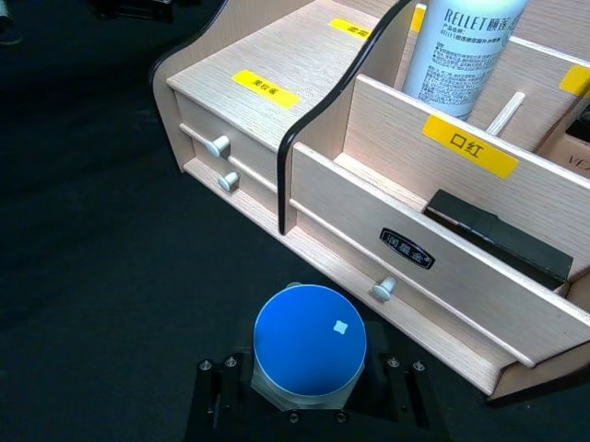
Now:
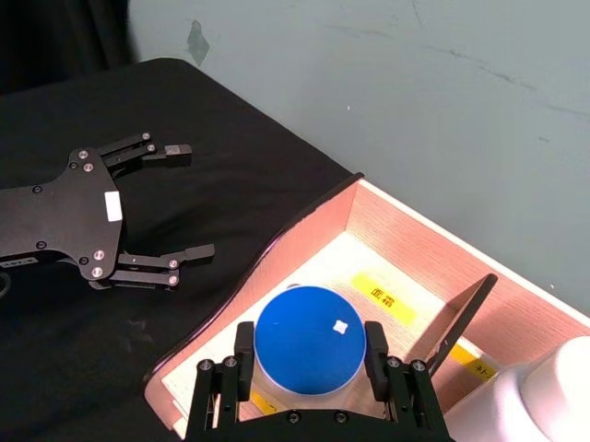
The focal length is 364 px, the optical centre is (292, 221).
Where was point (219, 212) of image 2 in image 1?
hidden
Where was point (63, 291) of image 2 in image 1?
[71, 95]
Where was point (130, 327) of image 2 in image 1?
[137, 114]
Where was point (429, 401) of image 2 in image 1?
on the gripper
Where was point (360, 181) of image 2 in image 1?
out of view
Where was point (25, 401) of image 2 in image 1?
[54, 162]
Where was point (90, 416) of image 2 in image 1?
[112, 168]
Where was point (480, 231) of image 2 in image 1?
hidden
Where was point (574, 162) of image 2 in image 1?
out of view
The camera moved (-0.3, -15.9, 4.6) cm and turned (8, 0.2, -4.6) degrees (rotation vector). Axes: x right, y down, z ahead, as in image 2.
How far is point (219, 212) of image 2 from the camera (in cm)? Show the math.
In image 1: hidden, so can't triangulate
Depth ≈ 42.2 cm
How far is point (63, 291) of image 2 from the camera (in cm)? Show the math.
In image 1: (71, 95)
Lens distortion: small
Without the rotation = (71, 95) rotated by (-8, -0.2, 4.6) degrees = (87, 133)
Shift in y = 133 - 291 = -158 px
Pixels from centre = 133 - 221 = -88 px
Depth = (focal length · move down - pixels from centre · move ahead) / shift = (364 · (-15.9) - (-88) · 4.6) / (-158) = (-5787.6 - (-404.8)) / (-158) = -5382.8 / (-158) = 34.1 cm
